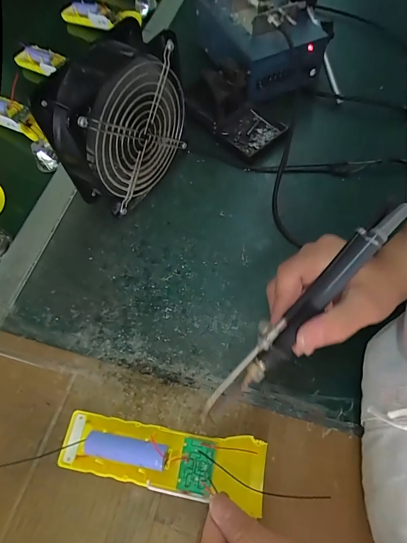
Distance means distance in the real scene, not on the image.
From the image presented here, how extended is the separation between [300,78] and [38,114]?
1.010 feet

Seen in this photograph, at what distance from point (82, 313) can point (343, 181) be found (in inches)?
13.19

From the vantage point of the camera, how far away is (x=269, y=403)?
0.960 ft

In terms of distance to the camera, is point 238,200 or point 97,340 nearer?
point 97,340

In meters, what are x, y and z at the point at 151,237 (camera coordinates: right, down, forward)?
(-0.059, -0.038, 0.368)

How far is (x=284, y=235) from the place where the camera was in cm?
36.7

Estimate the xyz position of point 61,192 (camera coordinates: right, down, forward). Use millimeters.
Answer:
(-168, -93, 389)

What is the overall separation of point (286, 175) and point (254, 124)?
0.260 feet

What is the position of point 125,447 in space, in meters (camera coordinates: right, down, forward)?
(-0.060, 0.136, 0.253)

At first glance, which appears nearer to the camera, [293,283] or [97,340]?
[293,283]

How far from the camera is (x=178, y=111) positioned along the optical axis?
34.5 cm

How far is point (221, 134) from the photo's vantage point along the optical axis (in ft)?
1.349

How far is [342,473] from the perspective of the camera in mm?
265

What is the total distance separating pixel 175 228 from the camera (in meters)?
0.372

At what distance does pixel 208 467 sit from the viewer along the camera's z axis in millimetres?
245

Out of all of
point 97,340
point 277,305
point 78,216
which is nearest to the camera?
point 277,305

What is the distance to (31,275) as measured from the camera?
0.348m

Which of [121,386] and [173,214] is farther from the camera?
[173,214]

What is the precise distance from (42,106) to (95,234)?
0.138 meters

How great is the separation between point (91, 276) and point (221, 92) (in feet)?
0.824

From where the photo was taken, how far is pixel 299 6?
1.107ft

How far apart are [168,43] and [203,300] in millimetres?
234

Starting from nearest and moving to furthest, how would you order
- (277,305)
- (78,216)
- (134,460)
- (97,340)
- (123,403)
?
1. (277,305)
2. (134,460)
3. (123,403)
4. (97,340)
5. (78,216)
